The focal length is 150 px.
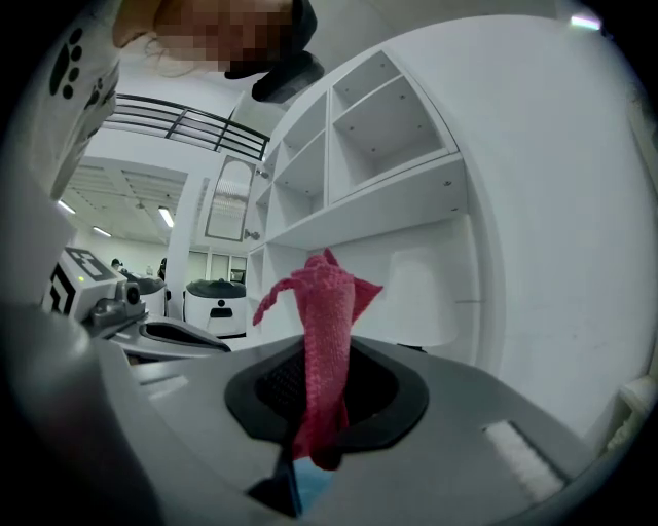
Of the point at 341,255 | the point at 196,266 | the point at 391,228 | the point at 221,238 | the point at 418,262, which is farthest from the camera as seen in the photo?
the point at 196,266

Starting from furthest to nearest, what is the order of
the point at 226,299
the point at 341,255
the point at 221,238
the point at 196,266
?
the point at 196,266 > the point at 226,299 > the point at 221,238 > the point at 341,255

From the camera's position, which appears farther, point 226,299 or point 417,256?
point 226,299

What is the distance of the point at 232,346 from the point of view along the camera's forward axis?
604 millimetres

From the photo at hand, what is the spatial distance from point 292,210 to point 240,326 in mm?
943

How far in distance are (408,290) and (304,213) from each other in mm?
667

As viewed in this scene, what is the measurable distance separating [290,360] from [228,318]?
48.58 inches

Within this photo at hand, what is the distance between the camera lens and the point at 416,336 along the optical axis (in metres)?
0.214

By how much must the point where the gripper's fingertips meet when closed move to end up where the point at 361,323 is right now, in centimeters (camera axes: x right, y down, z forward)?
(11.1, 17.7, 42.6)

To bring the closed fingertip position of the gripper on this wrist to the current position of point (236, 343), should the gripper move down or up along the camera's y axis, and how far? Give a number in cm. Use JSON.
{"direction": "down", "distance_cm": 36.4}

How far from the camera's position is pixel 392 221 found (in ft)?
1.299

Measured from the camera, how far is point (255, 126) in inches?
110.26

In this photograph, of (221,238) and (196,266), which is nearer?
(221,238)

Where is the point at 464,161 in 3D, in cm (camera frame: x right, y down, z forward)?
(18.4, -13.7, 15.7)

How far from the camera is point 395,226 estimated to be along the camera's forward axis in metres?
0.431

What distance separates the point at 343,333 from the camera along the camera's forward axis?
8.1 cm

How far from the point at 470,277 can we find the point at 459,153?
0.984 feet

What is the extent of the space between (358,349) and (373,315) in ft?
1.508

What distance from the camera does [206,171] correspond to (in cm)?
151.5

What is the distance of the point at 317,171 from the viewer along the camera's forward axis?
2.027ft

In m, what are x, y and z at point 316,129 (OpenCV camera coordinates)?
(-0.086, -0.679, 0.674)

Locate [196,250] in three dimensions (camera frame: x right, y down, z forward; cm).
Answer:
(-528.3, -36.3, 492.9)

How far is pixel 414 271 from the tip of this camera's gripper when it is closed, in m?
0.203

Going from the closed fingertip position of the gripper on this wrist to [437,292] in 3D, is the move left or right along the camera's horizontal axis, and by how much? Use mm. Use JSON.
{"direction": "right", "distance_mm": 178}

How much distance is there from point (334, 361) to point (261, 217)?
98.2 centimetres

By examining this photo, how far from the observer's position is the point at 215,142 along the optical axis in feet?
6.293

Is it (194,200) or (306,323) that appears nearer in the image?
(306,323)
